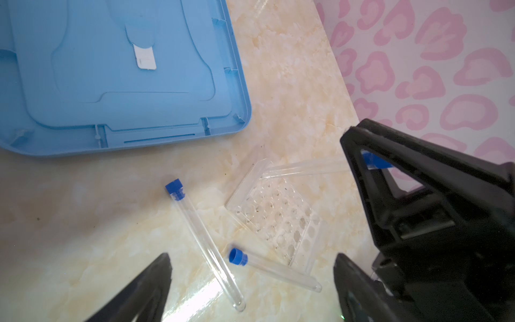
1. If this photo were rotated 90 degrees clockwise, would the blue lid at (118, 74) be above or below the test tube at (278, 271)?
above
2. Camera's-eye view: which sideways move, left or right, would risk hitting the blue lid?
left
